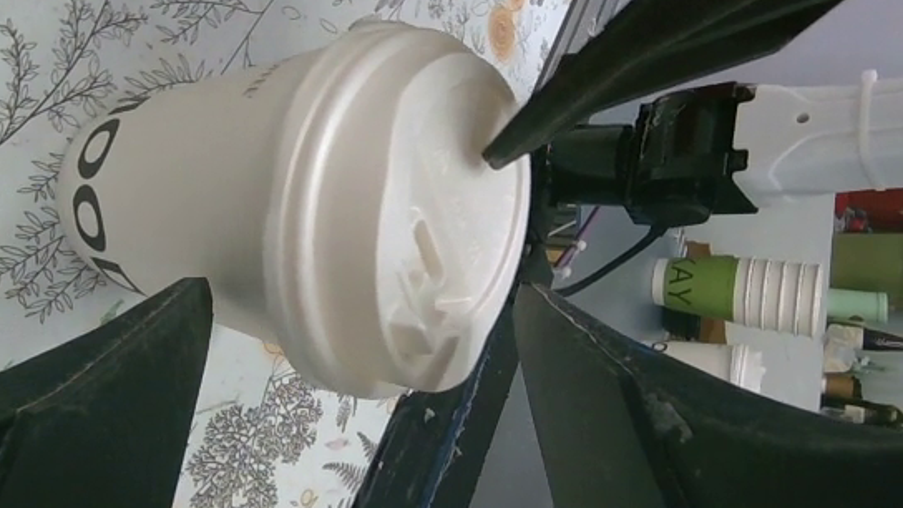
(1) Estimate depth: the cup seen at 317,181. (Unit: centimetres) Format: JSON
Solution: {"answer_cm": 12.2}
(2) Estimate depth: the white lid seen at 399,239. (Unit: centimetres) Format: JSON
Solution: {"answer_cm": 13.0}
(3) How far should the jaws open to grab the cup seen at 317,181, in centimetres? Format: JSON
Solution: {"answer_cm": 7.8}
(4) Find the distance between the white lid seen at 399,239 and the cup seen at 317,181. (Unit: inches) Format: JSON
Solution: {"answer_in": 0.8}
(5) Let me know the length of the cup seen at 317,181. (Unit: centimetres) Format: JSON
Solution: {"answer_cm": 11.1}
